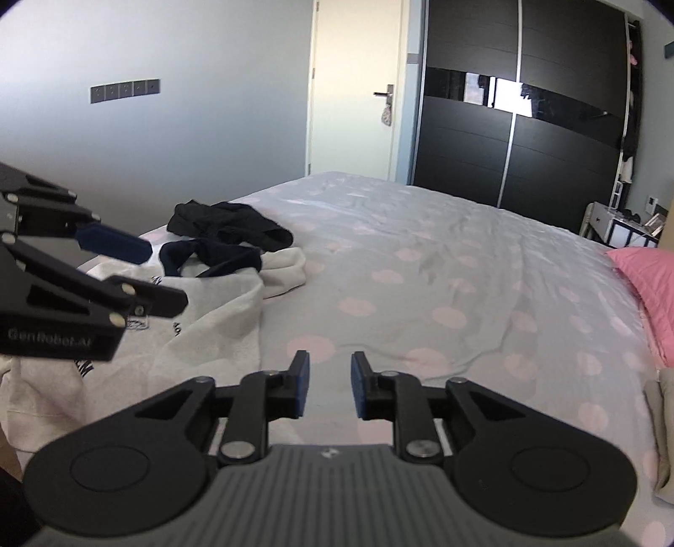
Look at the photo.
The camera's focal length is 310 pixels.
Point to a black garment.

x=228, y=223

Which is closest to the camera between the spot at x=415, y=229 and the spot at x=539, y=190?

The spot at x=415, y=229.

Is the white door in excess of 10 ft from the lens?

No.

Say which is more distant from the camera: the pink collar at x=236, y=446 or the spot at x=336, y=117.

Not visible.

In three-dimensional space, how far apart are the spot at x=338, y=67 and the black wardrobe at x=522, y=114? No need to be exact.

5 ft.

